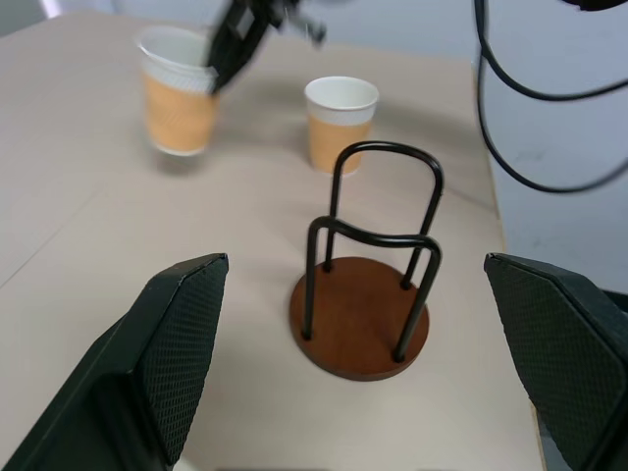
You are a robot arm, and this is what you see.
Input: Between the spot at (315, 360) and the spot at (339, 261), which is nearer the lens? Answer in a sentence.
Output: Depth-wise, of the spot at (339, 261) and the spot at (315, 360), the nearer is the spot at (315, 360).
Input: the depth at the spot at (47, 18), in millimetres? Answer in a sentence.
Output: The camera is separated from the spot at (47, 18) by 779 millimetres.
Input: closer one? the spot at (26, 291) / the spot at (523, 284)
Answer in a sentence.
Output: When the spot at (26, 291) and the spot at (523, 284) are compared by distance to the camera, the closer is the spot at (523, 284).
